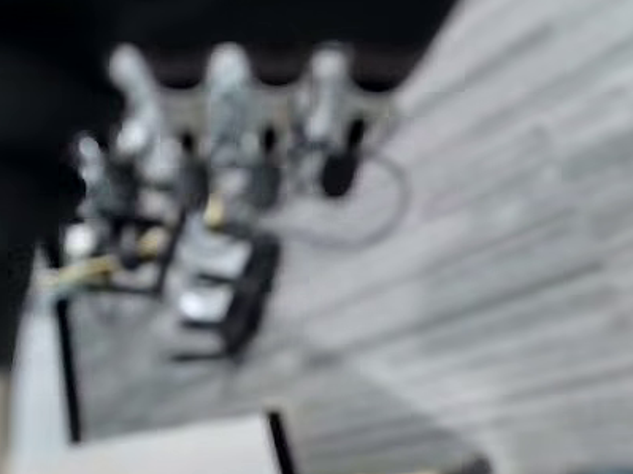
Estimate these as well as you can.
Estimate the true distance between the spot at pixel (302, 309) and the spot at pixel (278, 97). Give it in cm.
80.2 cm
Of the spot at pixel (10, 141) and the spot at pixel (278, 97), which one is farther from the camera?
The spot at pixel (278, 97)
What's the camera depth reading for the spot at pixel (314, 386) (cm)?
85.7 cm
Of the spot at pixel (21, 73) and the spot at pixel (302, 309), which has the smaller depth?
The spot at pixel (21, 73)
Compute the depth of the spot at pixel (470, 366) in camera coordinates. Give it in cm.
72.5 cm
